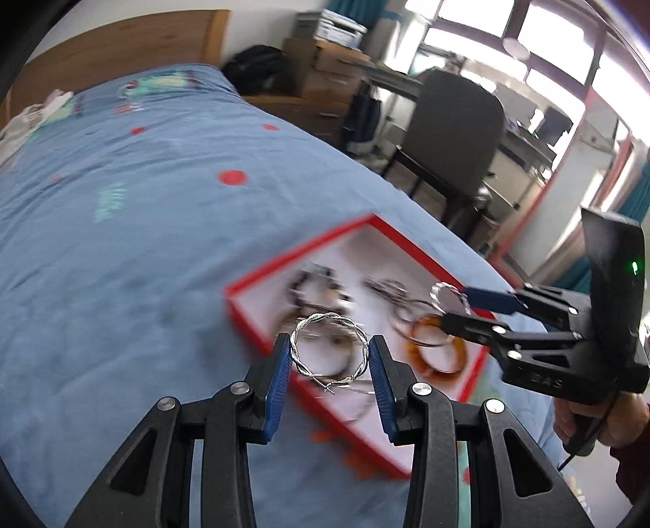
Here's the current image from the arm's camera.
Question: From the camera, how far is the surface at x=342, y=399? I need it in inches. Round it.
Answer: 7

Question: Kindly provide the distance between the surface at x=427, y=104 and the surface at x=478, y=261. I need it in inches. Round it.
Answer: 31

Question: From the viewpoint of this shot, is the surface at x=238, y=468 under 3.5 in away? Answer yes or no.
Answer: Yes

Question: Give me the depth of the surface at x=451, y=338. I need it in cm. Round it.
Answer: 25

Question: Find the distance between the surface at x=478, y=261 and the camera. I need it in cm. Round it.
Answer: 39

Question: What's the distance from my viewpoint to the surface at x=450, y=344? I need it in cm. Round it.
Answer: 25

